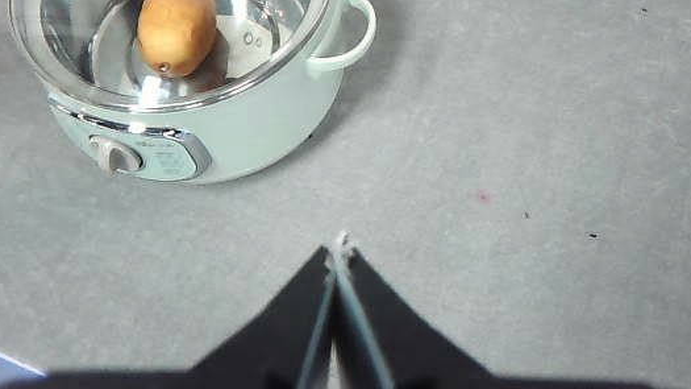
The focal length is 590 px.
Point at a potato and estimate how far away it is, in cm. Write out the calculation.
Location: (178, 8)
Edges: (138, 25), (215, 25)
Span in the image = 215 - 138 = 77 px
True span ≈ 5.8 cm
Depth = focal length × true span / span in the image = 590 × 5.8 / 77 = 44.4 cm
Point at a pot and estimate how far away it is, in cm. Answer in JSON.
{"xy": [219, 123], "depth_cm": 40.8}
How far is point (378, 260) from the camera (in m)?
0.48
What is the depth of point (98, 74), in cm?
47.9
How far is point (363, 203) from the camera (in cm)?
49.8
